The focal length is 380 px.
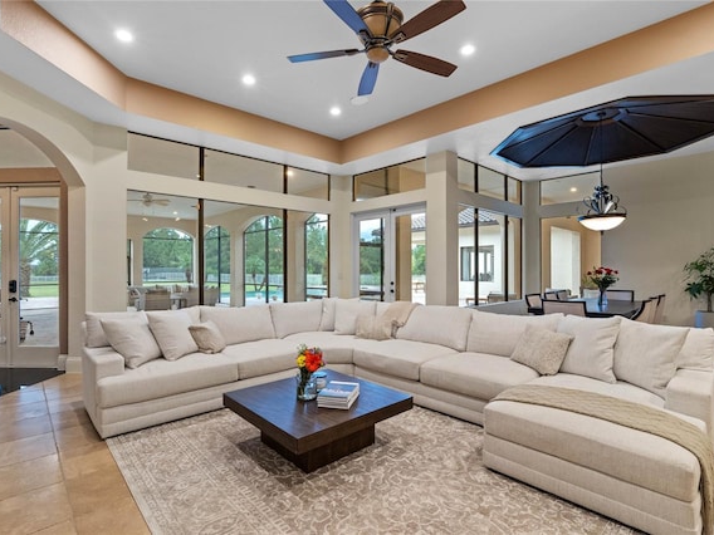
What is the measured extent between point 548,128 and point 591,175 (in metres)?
3.61

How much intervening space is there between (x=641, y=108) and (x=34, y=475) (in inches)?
247

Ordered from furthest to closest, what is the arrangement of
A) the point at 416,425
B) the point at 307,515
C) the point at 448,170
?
1. the point at 448,170
2. the point at 416,425
3. the point at 307,515

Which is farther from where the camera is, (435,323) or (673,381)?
(435,323)

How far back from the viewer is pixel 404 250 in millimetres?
6960

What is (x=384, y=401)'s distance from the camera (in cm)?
284

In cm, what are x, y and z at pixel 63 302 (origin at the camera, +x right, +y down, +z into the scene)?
(-386, 45, 494)

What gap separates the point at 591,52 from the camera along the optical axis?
389cm

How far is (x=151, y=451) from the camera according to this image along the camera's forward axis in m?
2.80

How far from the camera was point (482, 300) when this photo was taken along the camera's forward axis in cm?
751

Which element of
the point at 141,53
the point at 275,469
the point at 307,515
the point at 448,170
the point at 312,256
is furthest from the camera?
the point at 312,256

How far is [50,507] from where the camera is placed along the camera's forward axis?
2.15 metres

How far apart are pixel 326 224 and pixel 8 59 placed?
4.92 metres

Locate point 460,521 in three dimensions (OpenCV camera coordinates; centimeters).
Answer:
(55, 136, 206)

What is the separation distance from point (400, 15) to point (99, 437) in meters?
4.02

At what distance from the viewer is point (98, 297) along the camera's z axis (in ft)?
15.4

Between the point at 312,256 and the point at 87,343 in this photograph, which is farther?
the point at 312,256

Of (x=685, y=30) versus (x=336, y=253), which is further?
(x=336, y=253)

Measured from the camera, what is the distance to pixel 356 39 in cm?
373

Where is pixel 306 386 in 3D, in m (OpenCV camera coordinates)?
(-0.39, 0.90, 2.88)

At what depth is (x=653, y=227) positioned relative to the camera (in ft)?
22.8

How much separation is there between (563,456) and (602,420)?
0.31 m

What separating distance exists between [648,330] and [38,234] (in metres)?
7.09
